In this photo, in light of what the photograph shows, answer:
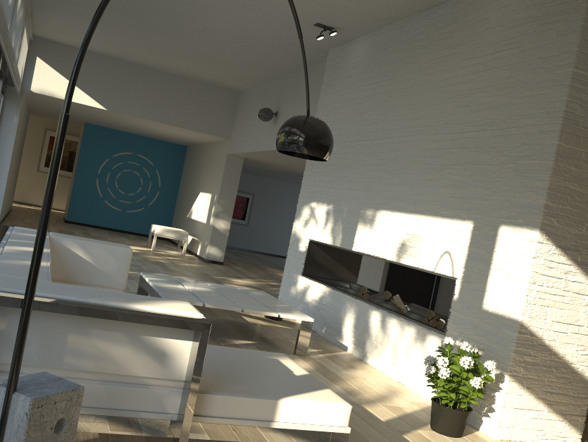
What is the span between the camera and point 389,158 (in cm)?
553

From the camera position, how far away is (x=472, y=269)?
4.26 metres

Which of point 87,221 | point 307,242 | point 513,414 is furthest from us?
point 87,221

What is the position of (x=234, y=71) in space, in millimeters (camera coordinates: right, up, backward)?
(-902, 2244, -9381)

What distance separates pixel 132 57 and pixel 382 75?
5248 mm

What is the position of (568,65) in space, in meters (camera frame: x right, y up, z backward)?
(1.64, 0.93, -3.82)

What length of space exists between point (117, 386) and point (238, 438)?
0.51m

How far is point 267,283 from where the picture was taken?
963 cm

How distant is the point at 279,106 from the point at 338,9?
123 inches

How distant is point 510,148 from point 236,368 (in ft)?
8.10

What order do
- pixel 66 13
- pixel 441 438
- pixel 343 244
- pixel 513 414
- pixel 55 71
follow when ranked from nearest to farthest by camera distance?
1. pixel 441 438
2. pixel 513 414
3. pixel 343 244
4. pixel 66 13
5. pixel 55 71

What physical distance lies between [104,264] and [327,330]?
262cm

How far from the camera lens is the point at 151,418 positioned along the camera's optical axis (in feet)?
7.25

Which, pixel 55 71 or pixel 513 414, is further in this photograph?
pixel 55 71

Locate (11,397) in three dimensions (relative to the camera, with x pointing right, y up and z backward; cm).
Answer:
(-73, -46, -158)

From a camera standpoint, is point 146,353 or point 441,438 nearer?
point 146,353

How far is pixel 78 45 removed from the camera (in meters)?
9.68

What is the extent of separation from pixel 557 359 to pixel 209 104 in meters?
8.04

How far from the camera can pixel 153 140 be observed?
45.4 feet

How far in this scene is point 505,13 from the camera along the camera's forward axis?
4447 millimetres

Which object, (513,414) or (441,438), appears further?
(513,414)

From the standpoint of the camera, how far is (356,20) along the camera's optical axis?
6.05m

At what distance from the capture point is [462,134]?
465 centimetres
